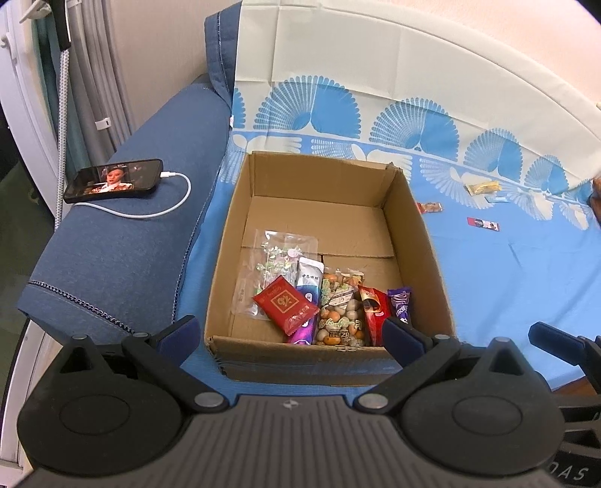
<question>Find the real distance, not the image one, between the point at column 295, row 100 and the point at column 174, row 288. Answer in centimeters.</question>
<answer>My estimate is 51.9 centimetres.</answer>
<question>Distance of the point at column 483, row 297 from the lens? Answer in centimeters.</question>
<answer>Close to 45.2 centimetres.</answer>
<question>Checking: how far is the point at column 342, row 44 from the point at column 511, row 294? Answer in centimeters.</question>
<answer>69.4 centimetres</answer>
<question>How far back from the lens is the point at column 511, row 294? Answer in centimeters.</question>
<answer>Somewhere near 45.2 centimetres.</answer>
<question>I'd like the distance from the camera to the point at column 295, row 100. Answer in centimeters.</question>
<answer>I'd say 62.0 centimetres.</answer>
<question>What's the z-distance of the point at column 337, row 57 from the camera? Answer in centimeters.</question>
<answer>Close to 56.2 centimetres.</answer>
